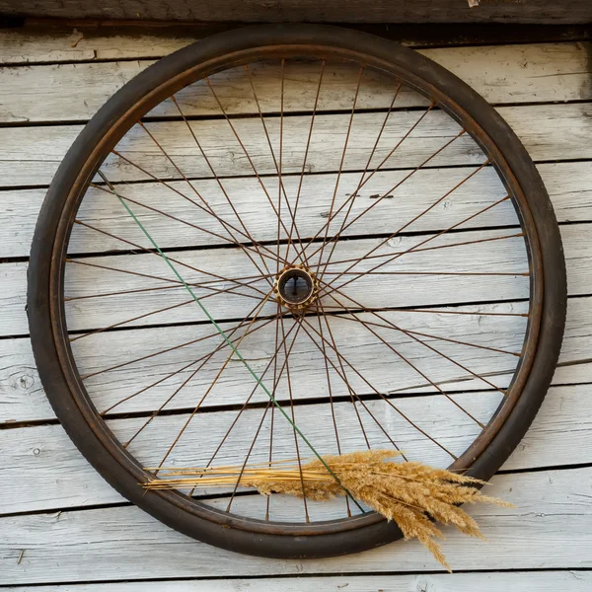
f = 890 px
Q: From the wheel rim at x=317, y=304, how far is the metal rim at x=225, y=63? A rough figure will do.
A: 0.33 meters.
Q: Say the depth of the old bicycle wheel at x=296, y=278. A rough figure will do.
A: 1.12 meters.
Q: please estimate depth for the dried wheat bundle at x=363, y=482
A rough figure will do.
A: 1.09 meters.
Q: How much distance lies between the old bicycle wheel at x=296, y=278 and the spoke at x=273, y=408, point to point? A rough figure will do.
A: 0.17 meters.
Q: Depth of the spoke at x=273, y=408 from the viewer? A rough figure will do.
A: 1.15 meters.
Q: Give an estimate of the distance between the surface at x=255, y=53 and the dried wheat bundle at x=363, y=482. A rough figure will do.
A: 0.55 meters.
